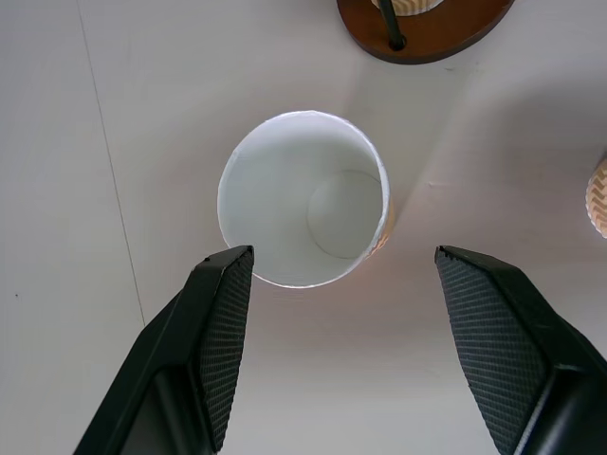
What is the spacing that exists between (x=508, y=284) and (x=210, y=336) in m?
0.058

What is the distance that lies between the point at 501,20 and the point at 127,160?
10.84 inches

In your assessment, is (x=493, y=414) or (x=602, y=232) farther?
(x=602, y=232)

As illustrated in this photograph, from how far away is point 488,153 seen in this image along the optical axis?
20.4 cm

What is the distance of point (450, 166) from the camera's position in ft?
0.691

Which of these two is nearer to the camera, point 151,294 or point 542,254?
point 542,254

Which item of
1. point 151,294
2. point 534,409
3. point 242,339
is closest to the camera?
point 534,409

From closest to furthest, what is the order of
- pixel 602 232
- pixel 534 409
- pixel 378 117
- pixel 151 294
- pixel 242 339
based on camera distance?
pixel 534 409 → pixel 242 339 → pixel 602 232 → pixel 378 117 → pixel 151 294

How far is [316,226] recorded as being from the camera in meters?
0.228

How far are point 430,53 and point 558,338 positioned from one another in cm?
19.0

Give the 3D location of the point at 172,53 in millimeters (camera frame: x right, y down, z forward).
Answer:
(-101, -135, 284)

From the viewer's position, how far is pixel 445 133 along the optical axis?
0.695 feet

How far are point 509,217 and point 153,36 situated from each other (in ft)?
0.942

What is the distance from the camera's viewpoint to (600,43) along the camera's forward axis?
18.7cm

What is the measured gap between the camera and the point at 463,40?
0.662ft

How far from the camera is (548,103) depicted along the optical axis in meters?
0.194

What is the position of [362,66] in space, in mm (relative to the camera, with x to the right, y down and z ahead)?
(37, -101, 230)

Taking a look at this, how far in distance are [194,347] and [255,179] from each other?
124 millimetres

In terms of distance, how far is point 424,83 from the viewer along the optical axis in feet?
0.711

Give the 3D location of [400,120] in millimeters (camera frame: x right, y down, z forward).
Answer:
(58, -65, 221)

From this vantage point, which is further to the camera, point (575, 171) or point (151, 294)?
point (151, 294)

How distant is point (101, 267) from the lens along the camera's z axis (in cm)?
30.8

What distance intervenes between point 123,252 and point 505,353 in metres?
0.294
